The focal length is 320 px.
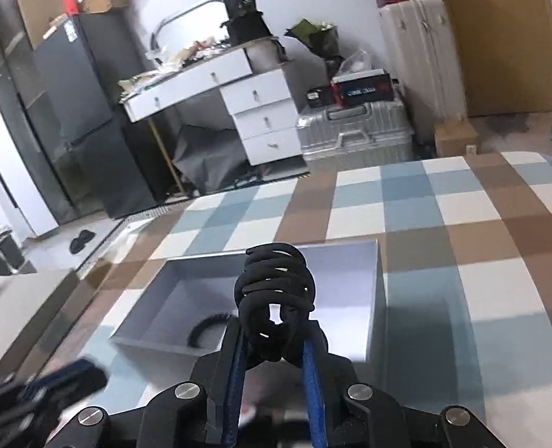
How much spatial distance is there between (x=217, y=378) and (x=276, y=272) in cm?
4.3

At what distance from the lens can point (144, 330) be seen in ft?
0.758

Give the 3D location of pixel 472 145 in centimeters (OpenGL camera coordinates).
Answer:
(77.7, 32.6, -108.7)

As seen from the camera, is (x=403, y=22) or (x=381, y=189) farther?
(x=403, y=22)

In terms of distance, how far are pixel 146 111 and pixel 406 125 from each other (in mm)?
1379

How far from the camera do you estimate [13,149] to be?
2.052 m

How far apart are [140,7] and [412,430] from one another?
8.132 ft

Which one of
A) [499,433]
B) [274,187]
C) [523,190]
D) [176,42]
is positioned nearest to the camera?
[499,433]

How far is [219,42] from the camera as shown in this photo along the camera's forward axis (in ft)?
5.093

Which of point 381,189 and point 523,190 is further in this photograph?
point 381,189

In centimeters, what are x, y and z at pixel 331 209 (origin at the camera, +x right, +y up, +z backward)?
(6.8, 1.8, -39.1)

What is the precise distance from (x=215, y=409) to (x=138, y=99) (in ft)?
6.281

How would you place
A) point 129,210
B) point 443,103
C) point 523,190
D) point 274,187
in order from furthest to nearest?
1. point 129,210
2. point 443,103
3. point 274,187
4. point 523,190

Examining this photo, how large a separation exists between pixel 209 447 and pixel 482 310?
0.217 meters

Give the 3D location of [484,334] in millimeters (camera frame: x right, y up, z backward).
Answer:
(145, -74, -180)

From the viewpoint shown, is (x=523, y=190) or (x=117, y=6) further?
(x=117, y=6)

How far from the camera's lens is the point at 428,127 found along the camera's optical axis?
1.339m

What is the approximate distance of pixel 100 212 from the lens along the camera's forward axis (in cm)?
226.7

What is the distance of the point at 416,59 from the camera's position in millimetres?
1199

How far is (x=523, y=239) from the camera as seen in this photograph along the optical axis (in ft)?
0.774

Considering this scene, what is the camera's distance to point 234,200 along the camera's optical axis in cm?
51.0

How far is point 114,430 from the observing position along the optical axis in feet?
0.197

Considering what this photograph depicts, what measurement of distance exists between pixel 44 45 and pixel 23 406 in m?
2.275
